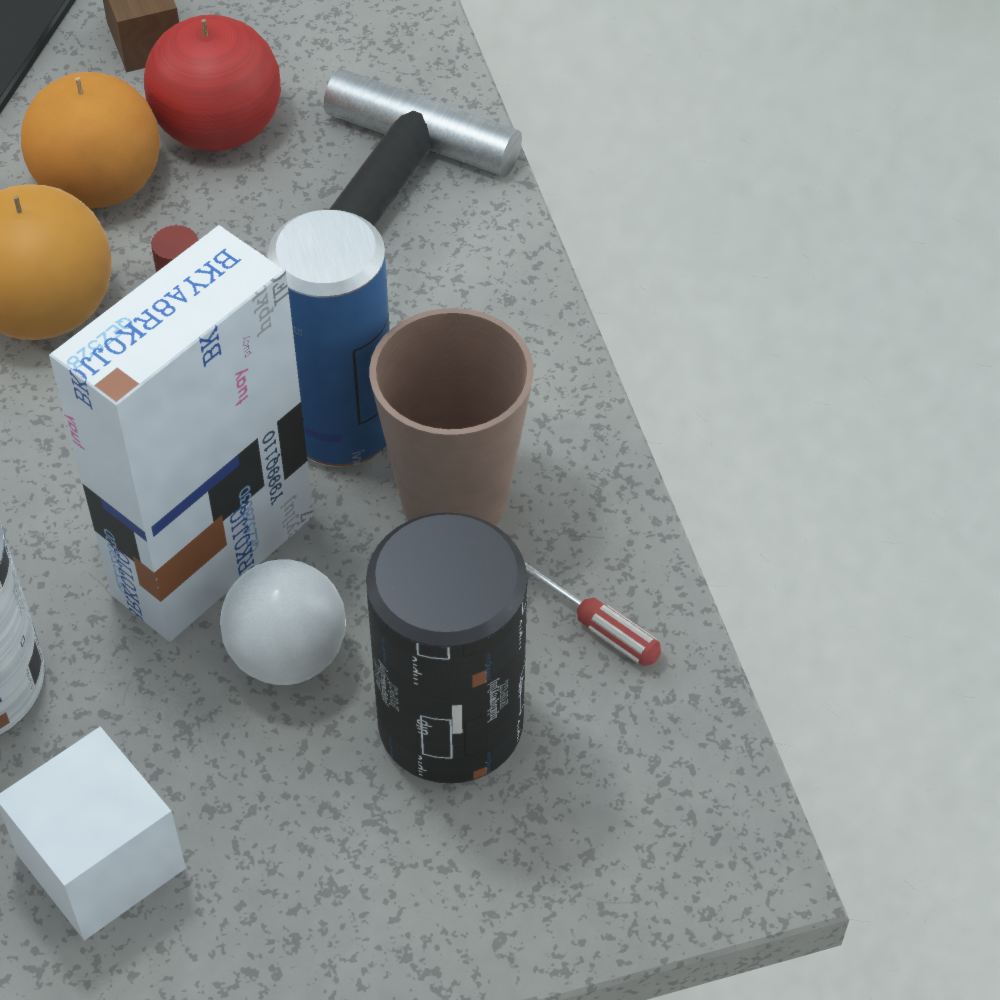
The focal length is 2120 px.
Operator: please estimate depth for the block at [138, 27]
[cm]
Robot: 119.3
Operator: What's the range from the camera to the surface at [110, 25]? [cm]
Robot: 122.5
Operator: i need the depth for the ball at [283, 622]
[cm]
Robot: 93.1
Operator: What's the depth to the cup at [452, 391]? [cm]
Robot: 101.3
